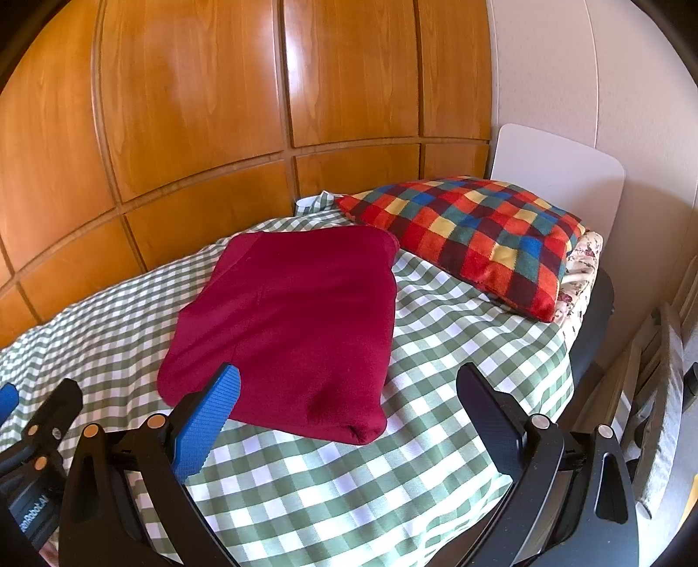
Query: Need depth of the spot at (139,190) from the camera. No need to be exact.
Result: The distance between the lens and the spot at (139,190) is 38 cm.
Query: What's the extra depth of the spot at (218,155) beyond the spot at (133,340)? No need to be exact.
Result: The range offset of the spot at (218,155) beyond the spot at (133,340) is 17 cm.
Query: which is deeper the spot at (488,210) or the spot at (334,424)
Result: Between the spot at (488,210) and the spot at (334,424), the object deeper in the scene is the spot at (488,210).
Query: Measure how far the spot at (527,372) and the spot at (334,424) are from each other. No need to be exact.
Result: The spot at (527,372) and the spot at (334,424) are 18 cm apart.
Query: how far between the spot at (218,155) and the spot at (488,210)
No need to be exact.
Result: The spot at (488,210) lies at a distance from the spot at (218,155) of about 51 cm.
